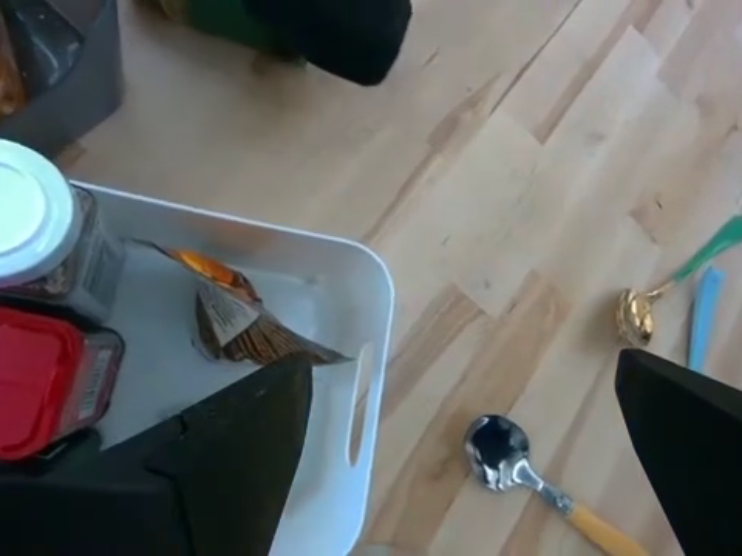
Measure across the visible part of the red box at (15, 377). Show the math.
Actual size ≈ 4.8 cm
Edge pixels: (7, 459), (23, 312)
Size in the image = √((23 - 7)² + (459 - 312)²) = 148 px
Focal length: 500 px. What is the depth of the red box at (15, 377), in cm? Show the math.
Depth = focal length × actual size / size in the image = 500 × 4.8 / 148 = 16.2 cm
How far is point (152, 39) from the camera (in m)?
0.28
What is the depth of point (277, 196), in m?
0.29
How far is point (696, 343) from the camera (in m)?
0.39
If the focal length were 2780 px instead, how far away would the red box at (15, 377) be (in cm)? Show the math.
Depth = focal length × actual size / size in the image = 2780 × 4.8 / 148 = 90.2 cm
